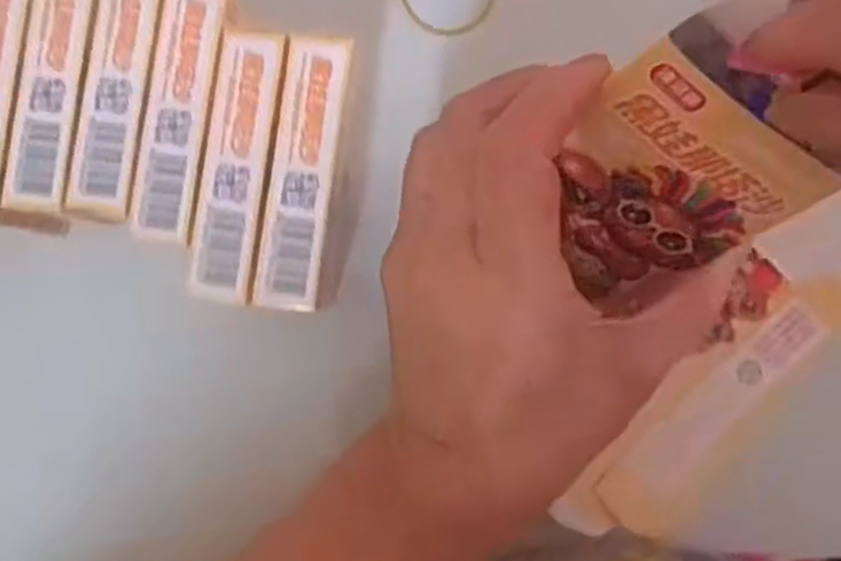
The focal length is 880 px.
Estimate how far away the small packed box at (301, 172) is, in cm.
31.2
